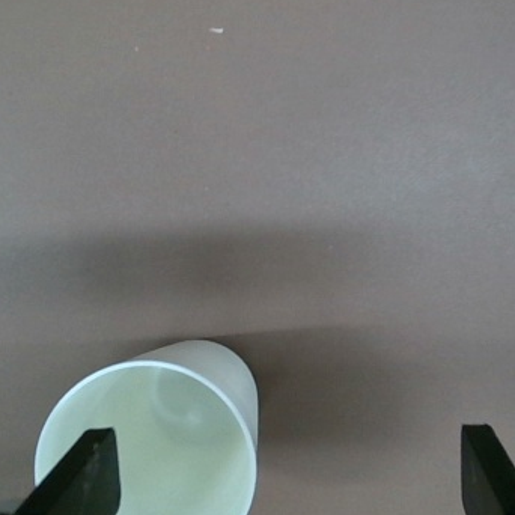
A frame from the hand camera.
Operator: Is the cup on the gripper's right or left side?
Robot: left
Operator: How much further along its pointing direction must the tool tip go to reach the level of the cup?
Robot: roughly 0.111 m
